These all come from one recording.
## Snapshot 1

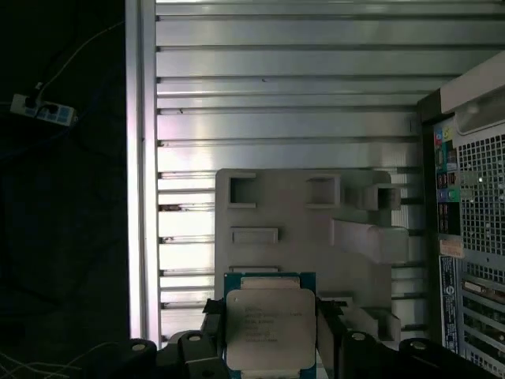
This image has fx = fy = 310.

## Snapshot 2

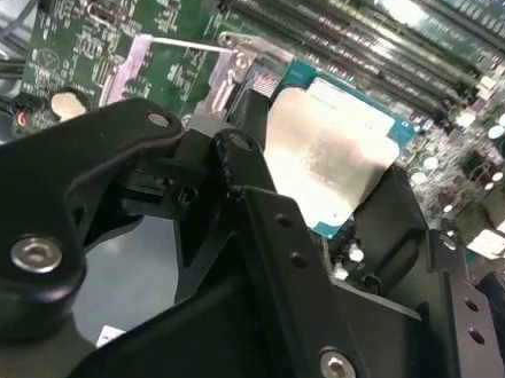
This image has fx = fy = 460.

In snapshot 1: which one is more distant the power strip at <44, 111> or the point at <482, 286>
The power strip at <44, 111>

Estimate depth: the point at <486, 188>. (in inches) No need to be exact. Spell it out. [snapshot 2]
Eleven inches

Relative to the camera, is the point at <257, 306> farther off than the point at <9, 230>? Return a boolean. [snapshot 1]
False

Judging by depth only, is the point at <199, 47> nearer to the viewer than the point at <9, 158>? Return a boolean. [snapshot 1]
True

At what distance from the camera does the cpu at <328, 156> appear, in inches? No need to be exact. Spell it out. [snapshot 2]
Five inches

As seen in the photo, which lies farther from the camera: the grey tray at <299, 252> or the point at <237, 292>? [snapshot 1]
The grey tray at <299, 252>

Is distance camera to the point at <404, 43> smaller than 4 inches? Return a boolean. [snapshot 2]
False

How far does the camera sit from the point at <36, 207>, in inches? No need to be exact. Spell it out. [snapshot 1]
Forty-six inches

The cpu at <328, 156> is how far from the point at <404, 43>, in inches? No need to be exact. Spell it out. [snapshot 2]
Five inches

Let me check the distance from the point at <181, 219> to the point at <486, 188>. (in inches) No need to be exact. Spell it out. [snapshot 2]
Nine inches

